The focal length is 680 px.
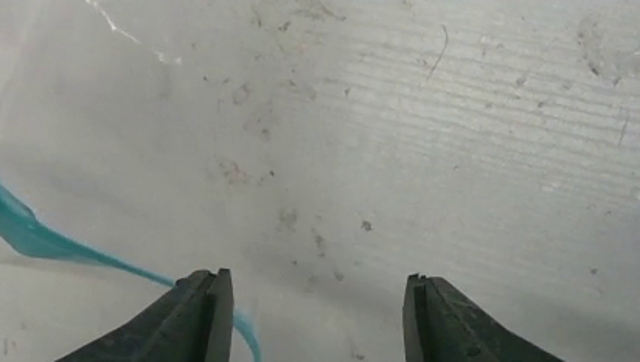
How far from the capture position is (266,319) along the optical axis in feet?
0.897

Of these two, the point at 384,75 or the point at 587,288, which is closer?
the point at 587,288

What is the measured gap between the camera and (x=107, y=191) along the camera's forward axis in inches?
12.16

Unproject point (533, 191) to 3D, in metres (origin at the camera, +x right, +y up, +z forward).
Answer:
(0.073, -0.004, 0.231)

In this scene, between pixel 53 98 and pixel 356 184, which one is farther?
pixel 53 98

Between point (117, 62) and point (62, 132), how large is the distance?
4.5 cm

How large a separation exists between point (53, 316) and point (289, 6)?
18.4 cm

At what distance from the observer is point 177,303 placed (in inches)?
4.62

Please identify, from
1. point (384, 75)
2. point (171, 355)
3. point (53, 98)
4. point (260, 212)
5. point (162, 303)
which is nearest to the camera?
point (171, 355)

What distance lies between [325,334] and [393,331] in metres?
0.028

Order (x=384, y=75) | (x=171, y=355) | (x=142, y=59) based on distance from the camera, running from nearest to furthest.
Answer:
(x=171, y=355) → (x=384, y=75) → (x=142, y=59)

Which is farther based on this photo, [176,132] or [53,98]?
[53,98]

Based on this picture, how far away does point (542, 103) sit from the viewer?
0.230 m

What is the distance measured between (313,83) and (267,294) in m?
0.087

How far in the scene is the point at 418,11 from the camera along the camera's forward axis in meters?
0.249

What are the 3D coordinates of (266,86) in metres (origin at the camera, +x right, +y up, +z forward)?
(-0.022, 0.038, 0.276)

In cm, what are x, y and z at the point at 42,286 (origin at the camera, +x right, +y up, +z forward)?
(-13.4, -5.1, 32.5)

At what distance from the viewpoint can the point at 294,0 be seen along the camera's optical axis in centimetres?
27.1

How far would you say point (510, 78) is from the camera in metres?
0.235

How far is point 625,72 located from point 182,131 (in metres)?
0.175

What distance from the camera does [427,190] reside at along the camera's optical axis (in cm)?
24.6

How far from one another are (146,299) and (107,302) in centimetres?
2.3

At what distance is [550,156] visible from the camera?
22.9 centimetres
